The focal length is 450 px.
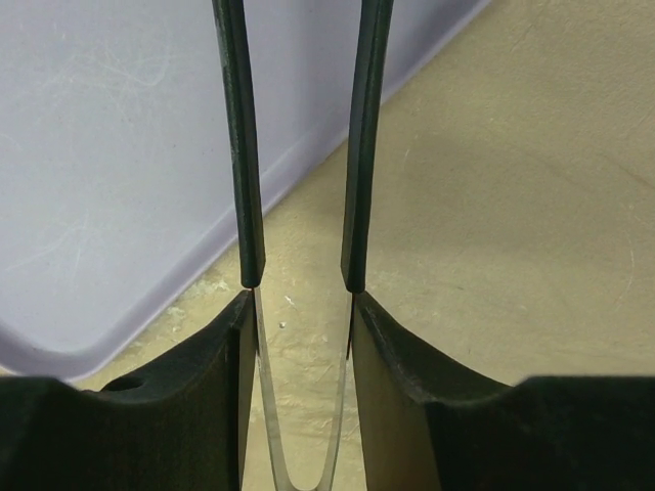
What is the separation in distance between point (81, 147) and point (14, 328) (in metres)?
0.092

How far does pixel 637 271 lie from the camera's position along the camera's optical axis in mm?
197

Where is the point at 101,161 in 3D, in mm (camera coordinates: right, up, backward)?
(-86, 32, -166)

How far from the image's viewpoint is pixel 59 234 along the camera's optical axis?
176 mm

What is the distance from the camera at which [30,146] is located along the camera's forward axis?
162 mm

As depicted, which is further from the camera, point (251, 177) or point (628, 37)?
point (628, 37)

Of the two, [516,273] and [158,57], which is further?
[516,273]

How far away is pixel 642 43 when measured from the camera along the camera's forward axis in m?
0.163

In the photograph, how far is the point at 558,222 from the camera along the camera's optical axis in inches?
7.36

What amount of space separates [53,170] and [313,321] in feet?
0.400

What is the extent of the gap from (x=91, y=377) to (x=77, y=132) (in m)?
0.116

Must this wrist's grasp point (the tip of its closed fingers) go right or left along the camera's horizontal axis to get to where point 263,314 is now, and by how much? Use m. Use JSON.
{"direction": "left", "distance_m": 0.021}

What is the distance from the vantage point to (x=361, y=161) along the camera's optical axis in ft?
0.427

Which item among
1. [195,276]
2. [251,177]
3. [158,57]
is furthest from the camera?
[195,276]

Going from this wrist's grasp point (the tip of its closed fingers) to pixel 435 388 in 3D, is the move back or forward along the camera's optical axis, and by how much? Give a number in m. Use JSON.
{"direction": "back", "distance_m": 0.079}

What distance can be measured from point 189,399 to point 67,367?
170 millimetres

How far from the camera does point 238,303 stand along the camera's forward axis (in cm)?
12.5

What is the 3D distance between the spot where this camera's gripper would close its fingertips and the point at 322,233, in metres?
0.042

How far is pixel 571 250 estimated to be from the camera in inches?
7.56

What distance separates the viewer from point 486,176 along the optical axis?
17.8 centimetres

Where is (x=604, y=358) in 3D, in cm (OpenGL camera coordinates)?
(13.1, -5.4, -21.4)

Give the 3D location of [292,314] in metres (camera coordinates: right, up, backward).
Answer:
(-0.016, -0.031, -0.198)

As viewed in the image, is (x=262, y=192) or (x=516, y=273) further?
(x=516, y=273)

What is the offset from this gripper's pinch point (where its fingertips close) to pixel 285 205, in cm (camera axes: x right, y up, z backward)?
(-0.9, 3.4, -2.9)

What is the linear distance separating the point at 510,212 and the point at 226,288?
12.3 cm

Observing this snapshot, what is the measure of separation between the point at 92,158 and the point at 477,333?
0.179 metres

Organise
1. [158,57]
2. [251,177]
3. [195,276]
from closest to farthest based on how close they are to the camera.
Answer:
[251,177] → [158,57] → [195,276]
